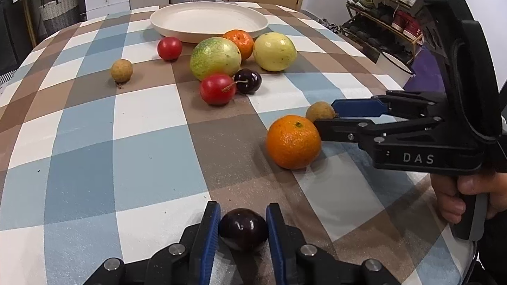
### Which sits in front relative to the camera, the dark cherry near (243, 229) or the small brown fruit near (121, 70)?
dark cherry

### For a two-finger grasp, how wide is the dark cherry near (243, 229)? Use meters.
0.024

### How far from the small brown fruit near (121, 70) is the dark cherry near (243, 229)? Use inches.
7.7

